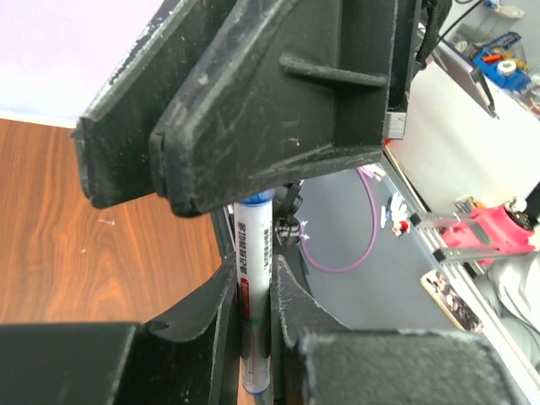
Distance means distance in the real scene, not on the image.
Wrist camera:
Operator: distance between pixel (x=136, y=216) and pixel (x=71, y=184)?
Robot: 4.6 inches
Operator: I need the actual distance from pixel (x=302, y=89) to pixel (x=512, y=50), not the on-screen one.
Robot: 114.2 inches
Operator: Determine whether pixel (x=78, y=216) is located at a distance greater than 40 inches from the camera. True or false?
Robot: false
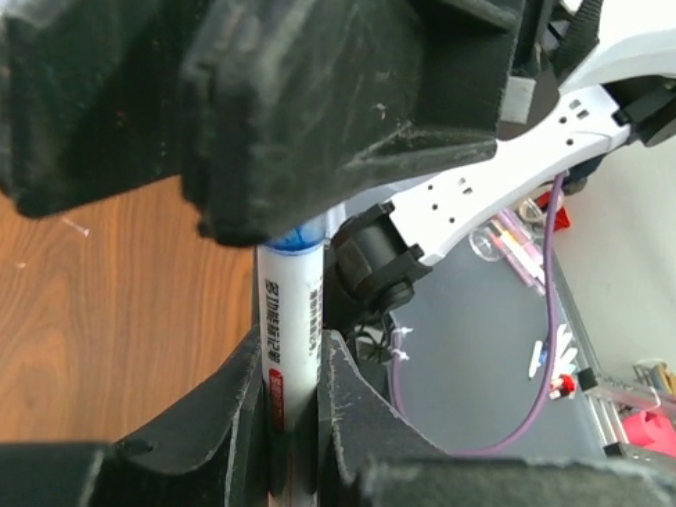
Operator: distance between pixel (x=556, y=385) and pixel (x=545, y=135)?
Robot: 18.0 inches
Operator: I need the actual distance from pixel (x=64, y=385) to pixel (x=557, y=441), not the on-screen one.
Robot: 23.6 inches
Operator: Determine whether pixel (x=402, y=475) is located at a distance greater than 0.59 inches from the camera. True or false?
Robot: true
